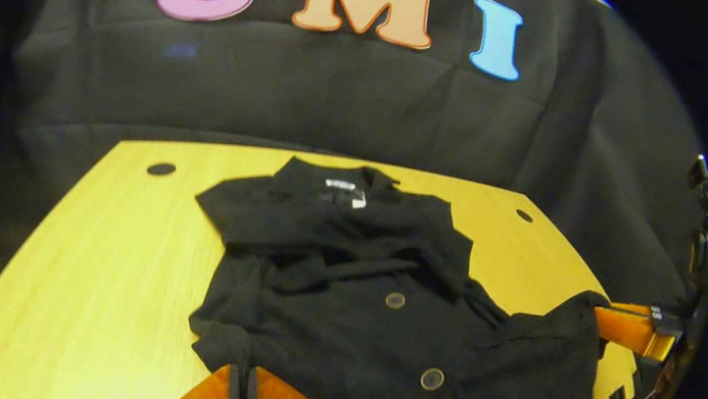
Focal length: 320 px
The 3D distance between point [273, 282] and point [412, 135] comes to 25.7 inches.
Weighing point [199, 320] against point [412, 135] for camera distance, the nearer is point [199, 320].
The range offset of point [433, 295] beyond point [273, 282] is 2.2 inches.
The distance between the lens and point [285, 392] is 4.1 inches.
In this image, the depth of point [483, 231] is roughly 21.5 inches.
